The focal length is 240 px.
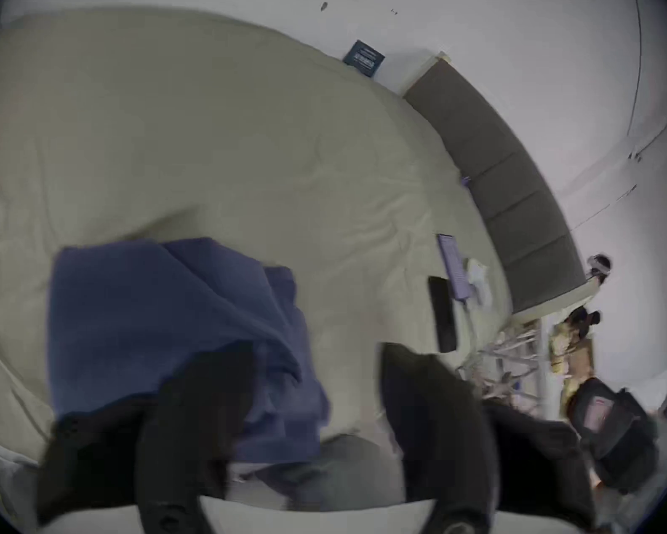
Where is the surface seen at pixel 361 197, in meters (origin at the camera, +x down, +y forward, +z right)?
(-0.119, 0.396, 0.049)

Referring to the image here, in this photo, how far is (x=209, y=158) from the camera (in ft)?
0.805

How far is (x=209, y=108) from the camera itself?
26.9cm

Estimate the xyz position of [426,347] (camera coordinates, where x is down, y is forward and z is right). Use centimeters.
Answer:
(13.6, 37.0, 15.5)

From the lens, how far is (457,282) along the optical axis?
0.501m

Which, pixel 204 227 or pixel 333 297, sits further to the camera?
pixel 333 297

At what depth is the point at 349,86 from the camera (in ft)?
1.971

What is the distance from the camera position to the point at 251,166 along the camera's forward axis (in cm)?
28.0

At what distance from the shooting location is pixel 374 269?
0.352 m

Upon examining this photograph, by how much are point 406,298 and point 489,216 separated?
56.1cm

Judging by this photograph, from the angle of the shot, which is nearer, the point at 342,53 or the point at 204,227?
the point at 204,227

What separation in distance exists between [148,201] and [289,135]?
251mm

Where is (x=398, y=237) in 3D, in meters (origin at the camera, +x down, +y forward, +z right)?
(-0.053, 0.421, 0.118)

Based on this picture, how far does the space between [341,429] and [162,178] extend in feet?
1.130

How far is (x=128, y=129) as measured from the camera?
0.603ft

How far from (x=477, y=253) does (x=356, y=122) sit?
483 mm

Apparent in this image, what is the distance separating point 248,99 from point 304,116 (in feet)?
0.377

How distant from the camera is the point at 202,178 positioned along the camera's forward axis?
232 millimetres

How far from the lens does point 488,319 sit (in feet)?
1.788

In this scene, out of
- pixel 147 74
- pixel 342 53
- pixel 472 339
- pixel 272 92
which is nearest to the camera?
pixel 147 74

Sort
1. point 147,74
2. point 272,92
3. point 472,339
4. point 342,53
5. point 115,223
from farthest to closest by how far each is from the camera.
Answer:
point 342,53
point 472,339
point 272,92
point 147,74
point 115,223

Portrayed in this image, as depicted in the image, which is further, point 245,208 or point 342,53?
point 342,53

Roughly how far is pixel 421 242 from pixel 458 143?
23.54 inches
